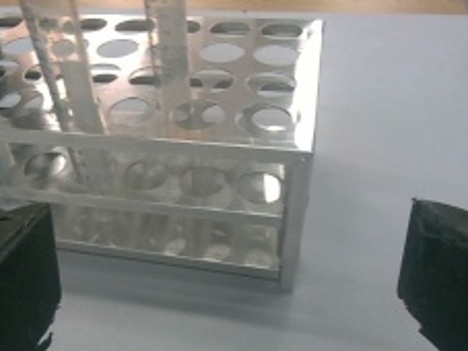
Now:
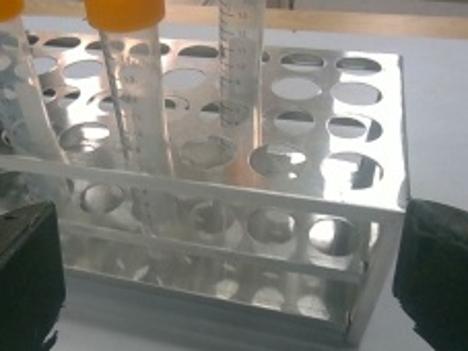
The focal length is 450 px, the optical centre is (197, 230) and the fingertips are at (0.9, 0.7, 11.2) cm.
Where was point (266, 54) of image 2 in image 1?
[197, 24]
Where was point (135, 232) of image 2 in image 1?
[77, 193]
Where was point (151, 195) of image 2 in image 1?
[87, 154]
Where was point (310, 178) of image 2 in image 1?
[231, 129]
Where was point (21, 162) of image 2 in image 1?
out of view
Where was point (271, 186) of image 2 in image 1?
[196, 137]
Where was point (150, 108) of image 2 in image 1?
[77, 71]
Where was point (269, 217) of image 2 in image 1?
[201, 171]
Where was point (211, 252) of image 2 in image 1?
[150, 208]
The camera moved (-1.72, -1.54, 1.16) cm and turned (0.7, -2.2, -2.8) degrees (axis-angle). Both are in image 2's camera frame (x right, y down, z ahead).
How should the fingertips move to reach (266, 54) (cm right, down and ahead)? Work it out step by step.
Match in image 1: (197, 24)
Lens distortion: small
With the camera's turn undone = (197, 24) rotated by (-0.7, 2.2, 2.8) degrees = (224, 31)
Disparity in x = 224 - 266 = -42 px
Pixels from centre = 224 - 197 = 27 px
Depth = (focal length * move right - pixels from centre * move ahead) / disparity = (450 * (-1.72) - 27 * 1.16) / (-42) = (-774 - 31.32) / (-42) = -805.32 / (-42) = 19.2 cm
Right of the camera = (x - centre x) * depth / focal length = (266 - 197) * 19.2 / 450 = 2.9 cm
Down from the camera = (y - centre y) * depth / focal length = (54 - 230) * 19.2 / 450 = -7.5 cm
Offset = (right, down, depth) - fingertips = (2.9, -7.5, 19.2) - (0.9, 0.7, 11.2) = (2.0, -8.2, 8.0) cm
Between the fingers? no
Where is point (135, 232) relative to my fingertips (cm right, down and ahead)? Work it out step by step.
Match in image 1: (77, 193)
Lens distortion: small
With the camera's turn undone = (77, 193) rotated by (-0.7, 2.2, 2.8) degrees = (97, 194)
Disparity in x = 97 - 135 = -38 px
Pixels from centre = 97 - 197 = -100 px
Depth = (focal length * move right - pixels from centre * move ahead) / disparity = (450 * (-1.72) - (-100) * 1.16) / (-38) = (-774 - (-116)) / (-38) = -658 / (-38) = 17.3 cm
Right of the camera = (x - centre x) * depth / focal length = (135 - 197) * 17.3 / 450 = -2.4 cm
Down from the camera = (y - centre y) * depth / focal length = (232 - 230) * 17.3 / 450 = 0.1 cm
Offset = (right, down, depth) - fingertips = (-2.4, 0.1, 17.3) - (0.9, 0.7, 11.2) = (-3.3, -0.6, 6.1) cm
Between the fingers? no
